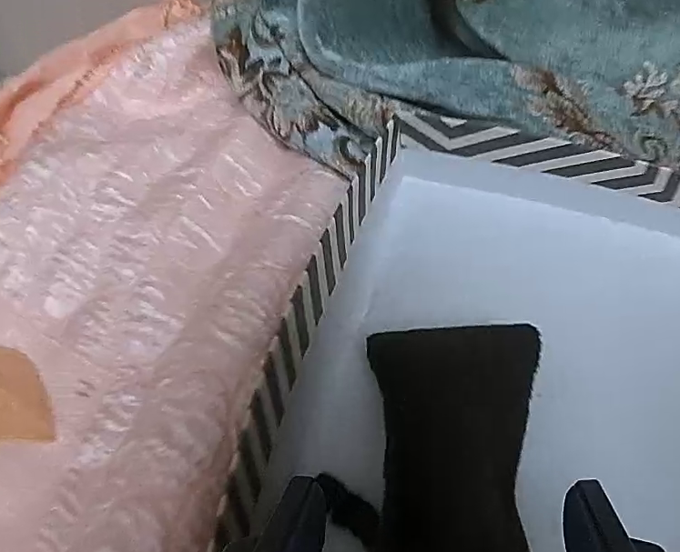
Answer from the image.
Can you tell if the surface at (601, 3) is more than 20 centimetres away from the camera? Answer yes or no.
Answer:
Yes.
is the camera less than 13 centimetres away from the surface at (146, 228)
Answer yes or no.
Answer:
No.
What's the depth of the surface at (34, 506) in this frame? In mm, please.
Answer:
179 millimetres.
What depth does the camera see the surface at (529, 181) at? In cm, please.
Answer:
23.4 centimetres.
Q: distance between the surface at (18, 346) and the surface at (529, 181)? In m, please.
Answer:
0.238 metres.
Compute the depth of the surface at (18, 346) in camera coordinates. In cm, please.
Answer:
22.3 centimetres.
